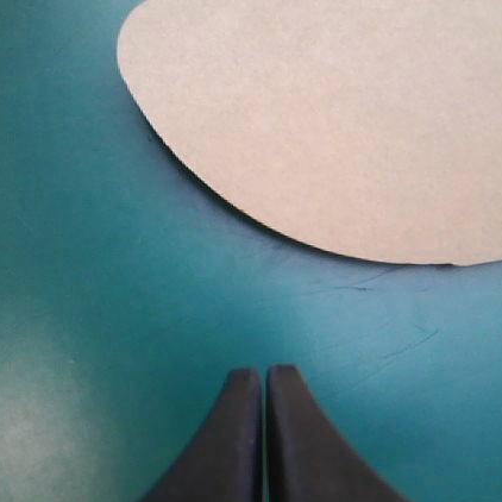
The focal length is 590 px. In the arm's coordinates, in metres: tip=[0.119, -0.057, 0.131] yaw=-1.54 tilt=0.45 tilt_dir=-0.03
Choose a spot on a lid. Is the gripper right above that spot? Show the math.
Lid: pixel (395, 119)
Going straight down, the gripper lands at: (259, 375)
Offset right in the picture ≈ 0.045 m
Offset up in the picture ≈ 0.079 m
Picture right, in the arm's axes = (cos(yaw), sin(yaw)) = (cos(-1.54), sin(-1.54)) = (0.031, -1.000)
Picture up, in the arm's axes = (-sin(yaw), cos(yaw)) = (1.000, 0.031)
Move = offset right × picture right + offset up × picture up = 0.045 × (0.031, -1.000) + 0.079 × (1.000, 0.031) = (0.080, -0.043) m
Target = tip + move = (0.119, -0.057) + (0.080, -0.043) = (0.199, -0.100) m
Distance to move = √(0.080² + (-0.043)²) = 0.091 m
Lined up (within 0.02 m)? 0.091 ≥ 0.02, so no
